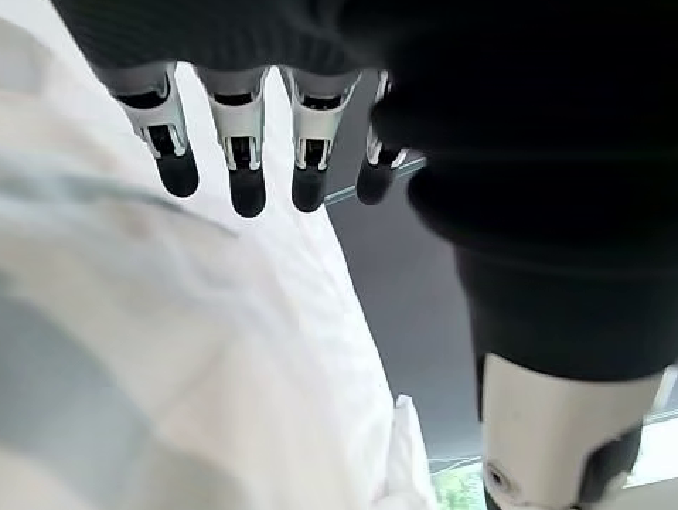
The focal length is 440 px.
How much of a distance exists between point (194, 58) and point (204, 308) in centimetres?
12.1

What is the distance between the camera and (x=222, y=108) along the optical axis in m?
0.136

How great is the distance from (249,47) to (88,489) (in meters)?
0.107

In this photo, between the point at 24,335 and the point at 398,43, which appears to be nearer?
the point at 398,43

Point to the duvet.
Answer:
[60, 401]

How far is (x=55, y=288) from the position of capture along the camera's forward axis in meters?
0.111

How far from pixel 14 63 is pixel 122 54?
0.068 meters

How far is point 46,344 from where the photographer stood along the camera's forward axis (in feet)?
0.339

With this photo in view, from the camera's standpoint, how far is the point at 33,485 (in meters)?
0.089

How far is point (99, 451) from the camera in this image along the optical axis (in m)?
0.109

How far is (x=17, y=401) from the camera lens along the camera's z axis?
92mm

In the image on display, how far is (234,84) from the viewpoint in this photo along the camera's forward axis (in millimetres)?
118

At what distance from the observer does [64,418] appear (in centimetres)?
10.2

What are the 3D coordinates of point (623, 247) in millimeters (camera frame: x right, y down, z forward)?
(29, -1, 47)

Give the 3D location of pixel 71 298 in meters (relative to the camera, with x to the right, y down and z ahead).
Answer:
(-0.073, 0.012, 0.116)

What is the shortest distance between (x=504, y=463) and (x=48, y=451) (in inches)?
3.86

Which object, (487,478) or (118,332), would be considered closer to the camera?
(487,478)

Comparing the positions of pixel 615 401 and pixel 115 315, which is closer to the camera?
pixel 615 401
